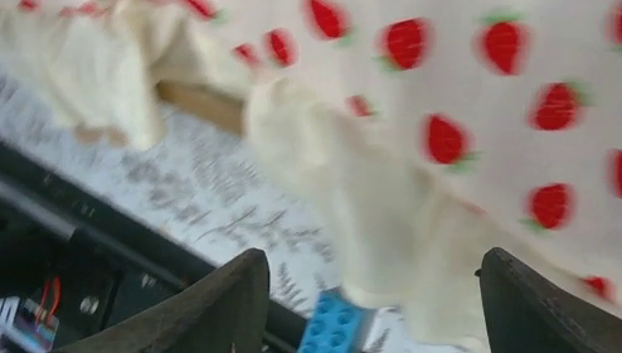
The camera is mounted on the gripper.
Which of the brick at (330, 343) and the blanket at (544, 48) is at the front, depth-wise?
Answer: the blanket
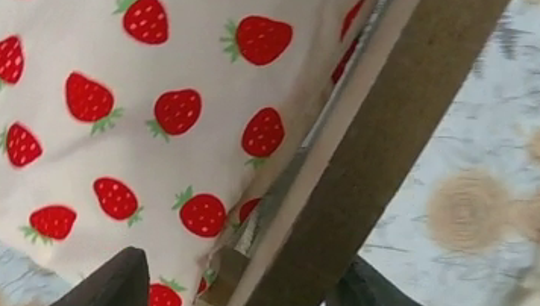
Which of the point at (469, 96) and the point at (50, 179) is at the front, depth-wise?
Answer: the point at (50, 179)
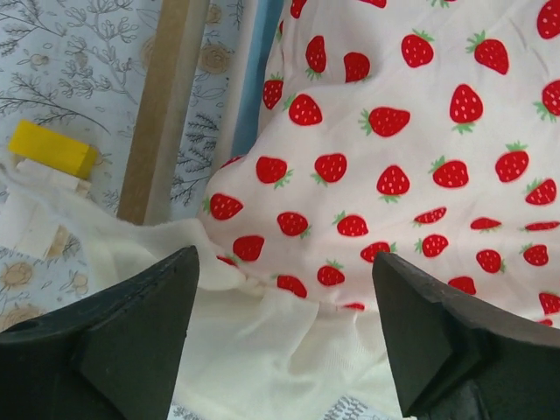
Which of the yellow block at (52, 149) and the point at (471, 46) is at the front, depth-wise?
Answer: the point at (471, 46)
